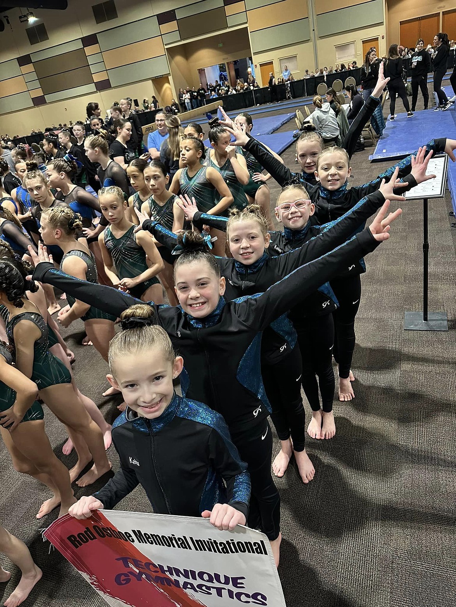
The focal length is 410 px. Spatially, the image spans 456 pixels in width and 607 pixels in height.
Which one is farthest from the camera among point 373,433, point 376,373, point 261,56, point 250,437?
point 261,56

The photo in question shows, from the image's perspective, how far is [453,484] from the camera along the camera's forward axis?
2193mm

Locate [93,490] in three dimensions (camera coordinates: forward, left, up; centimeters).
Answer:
(268, 88, -123)

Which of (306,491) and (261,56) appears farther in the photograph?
(261,56)

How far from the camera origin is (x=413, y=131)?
8906mm

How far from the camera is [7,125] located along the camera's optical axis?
2812 centimetres

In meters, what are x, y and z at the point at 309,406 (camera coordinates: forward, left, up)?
(2.99, -0.60, -0.75)

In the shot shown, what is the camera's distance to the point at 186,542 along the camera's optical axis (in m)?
1.29

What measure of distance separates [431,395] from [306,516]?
1240 mm

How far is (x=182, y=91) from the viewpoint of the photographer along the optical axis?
23.4 m

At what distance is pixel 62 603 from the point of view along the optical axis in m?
2.05

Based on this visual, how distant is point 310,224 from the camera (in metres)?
2.32

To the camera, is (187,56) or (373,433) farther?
(187,56)

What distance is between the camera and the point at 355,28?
20.0 meters

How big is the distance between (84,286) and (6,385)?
64 centimetres

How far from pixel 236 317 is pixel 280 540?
1.22m

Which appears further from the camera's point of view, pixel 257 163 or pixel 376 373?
pixel 257 163

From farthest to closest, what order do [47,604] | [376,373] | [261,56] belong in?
[261,56], [376,373], [47,604]

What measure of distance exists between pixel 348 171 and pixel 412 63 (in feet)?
31.7

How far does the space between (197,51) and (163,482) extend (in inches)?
1151

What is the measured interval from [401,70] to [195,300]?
35.8 ft

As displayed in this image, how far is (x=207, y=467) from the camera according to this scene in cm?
142

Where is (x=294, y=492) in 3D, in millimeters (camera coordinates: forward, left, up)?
(2350, -384, -1089)
